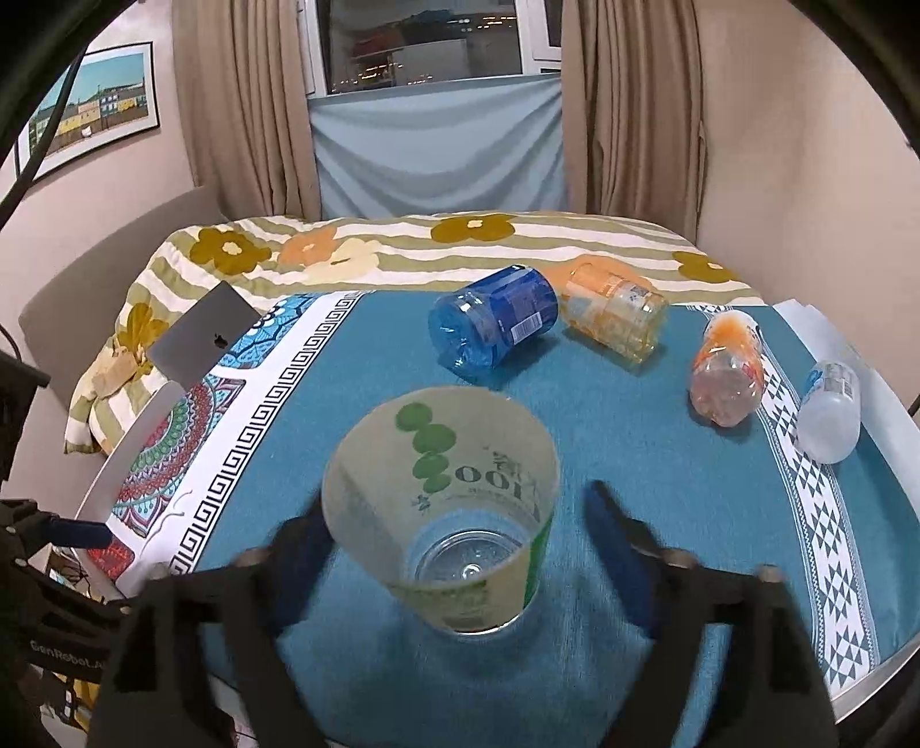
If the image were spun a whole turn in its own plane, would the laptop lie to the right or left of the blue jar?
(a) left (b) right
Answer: (a) left
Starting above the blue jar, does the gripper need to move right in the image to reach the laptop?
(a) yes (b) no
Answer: (b) no
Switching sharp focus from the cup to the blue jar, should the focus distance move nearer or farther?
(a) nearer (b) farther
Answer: (b) farther
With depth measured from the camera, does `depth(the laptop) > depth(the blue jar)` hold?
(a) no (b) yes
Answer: (b) yes
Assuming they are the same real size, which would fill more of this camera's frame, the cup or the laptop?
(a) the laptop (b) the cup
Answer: (b) the cup
